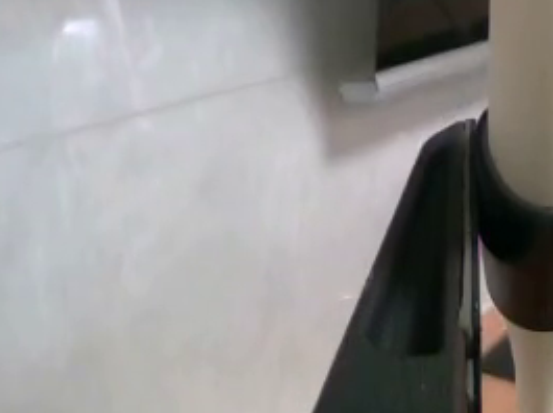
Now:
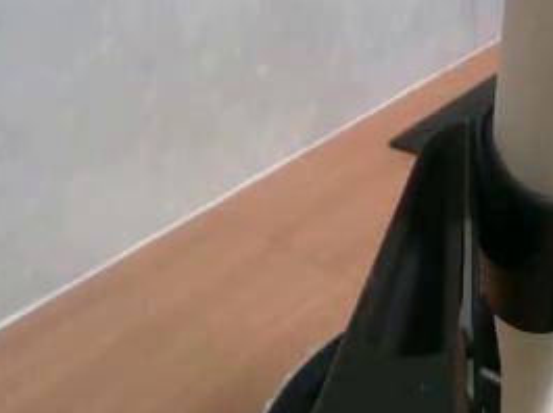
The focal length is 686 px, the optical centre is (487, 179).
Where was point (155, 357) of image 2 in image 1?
out of view
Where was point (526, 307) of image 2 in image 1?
on the gripper
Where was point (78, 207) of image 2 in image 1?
out of view
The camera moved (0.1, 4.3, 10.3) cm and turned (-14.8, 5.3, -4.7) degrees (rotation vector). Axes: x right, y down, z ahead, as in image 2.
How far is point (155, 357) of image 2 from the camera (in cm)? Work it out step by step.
Match in image 1: out of view, so can't triangulate
Depth ~ 50.3 cm
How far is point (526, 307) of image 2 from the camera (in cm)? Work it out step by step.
Match in image 1: it moves with the camera, so can't triangulate
Depth ~ 11.2 cm
